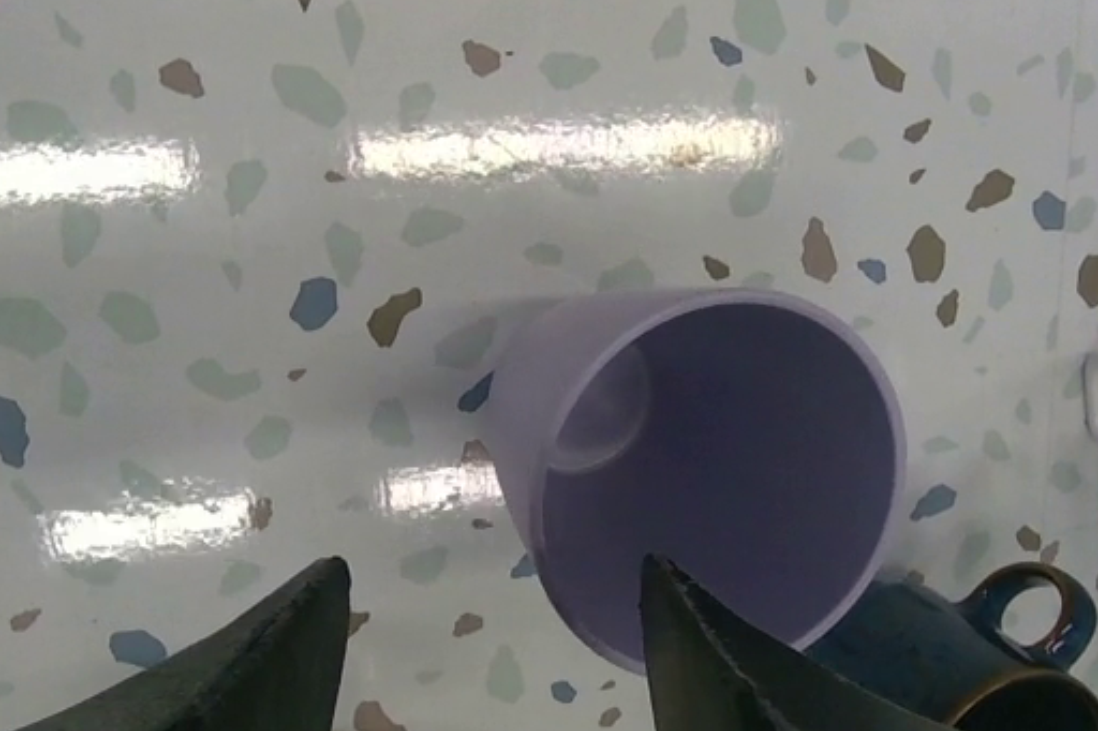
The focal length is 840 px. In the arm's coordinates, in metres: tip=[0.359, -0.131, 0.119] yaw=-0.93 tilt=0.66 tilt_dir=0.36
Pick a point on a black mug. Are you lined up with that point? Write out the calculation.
Black mug: at (991, 650)
Where the gripper would land if lowered straight down: (434, 439)
Gap right in the image ≈ 0.151 m
Gap up in the image ≈ -0.054 m
Image right, in the arm's axes = (cos(yaw), sin(yaw)) = (cos(-0.93), sin(-0.93)) = (0.598, -0.802)
Image up, in the arm's axes = (-sin(yaw), cos(yaw)) = (0.802, 0.598)
Move = gap right × image right + gap up × image up = 0.151 × (0.598, -0.802) + (-0.054) × (0.802, 0.598) = (0.047, -0.153) m
Goal = tip + move = (0.359, -0.131) + (0.047, -0.153) = (0.406, -0.284) m
Distance to move = √(0.047² + (-0.153)²) = 0.160 m
Lined up (within 0.02 m)? 0.160 ≥ 0.02, so no
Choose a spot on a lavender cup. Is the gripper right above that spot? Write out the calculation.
Lavender cup: at (723, 468)
Where the gripper would land if lowered straight down: (434, 439)
Gap right in the image ≈ 0.072 m
Gap up in the image ≈ -0.001 m
Image right, in the arm's axes = (cos(yaw), sin(yaw)) = (cos(-0.93), sin(-0.93)) = (0.598, -0.802)
Image up, in the arm's axes = (-sin(yaw), cos(yaw)) = (0.802, 0.598)
Move = gap right × image right + gap up × image up = 0.072 × (0.598, -0.802) + (-0.001) × (0.802, 0.598) = (0.042, -0.058) m
Goal = tip + move = (0.359, -0.131) + (0.042, -0.058) = (0.401, -0.189) m
Distance to move = √(0.042² + (-0.058)²) = 0.072 m
Lined up (within 0.02 m)? 0.072 ≥ 0.02, so no
